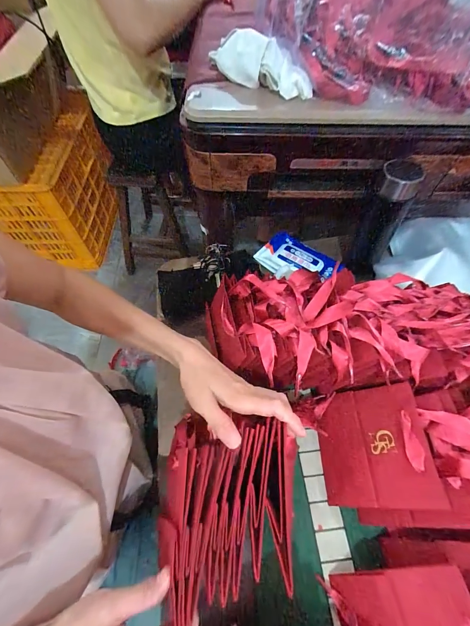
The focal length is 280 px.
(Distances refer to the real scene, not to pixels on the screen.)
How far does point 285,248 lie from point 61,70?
91.1cm

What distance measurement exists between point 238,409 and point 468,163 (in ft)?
1.67

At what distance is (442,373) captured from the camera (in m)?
0.38

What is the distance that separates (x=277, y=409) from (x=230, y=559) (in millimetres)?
137

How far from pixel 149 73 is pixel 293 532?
3.254 ft

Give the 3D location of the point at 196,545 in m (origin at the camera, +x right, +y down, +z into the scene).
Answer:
(-0.035, 0.215, 0.263)

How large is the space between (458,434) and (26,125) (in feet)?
4.79

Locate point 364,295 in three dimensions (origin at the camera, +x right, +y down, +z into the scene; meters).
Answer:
(0.176, -0.023, 0.386)

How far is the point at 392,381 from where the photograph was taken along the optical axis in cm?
38.5

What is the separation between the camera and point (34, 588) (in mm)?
291

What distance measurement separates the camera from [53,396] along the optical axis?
258 mm

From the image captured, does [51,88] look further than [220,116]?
Yes

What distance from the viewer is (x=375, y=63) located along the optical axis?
0.40m

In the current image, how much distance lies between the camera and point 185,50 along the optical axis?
0.60 meters

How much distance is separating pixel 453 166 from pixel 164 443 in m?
0.61

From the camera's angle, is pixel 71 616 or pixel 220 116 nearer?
pixel 71 616

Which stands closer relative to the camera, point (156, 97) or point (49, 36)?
point (156, 97)

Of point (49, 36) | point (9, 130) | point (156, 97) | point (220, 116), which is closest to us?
point (220, 116)

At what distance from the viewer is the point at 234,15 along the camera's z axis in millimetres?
616

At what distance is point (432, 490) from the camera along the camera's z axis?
0.32m

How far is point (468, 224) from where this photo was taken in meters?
0.57

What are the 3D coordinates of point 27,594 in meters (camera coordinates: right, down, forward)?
(-0.211, 0.285, 0.288)

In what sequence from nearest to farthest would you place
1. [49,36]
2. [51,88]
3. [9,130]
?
1. [49,36]
2. [51,88]
3. [9,130]
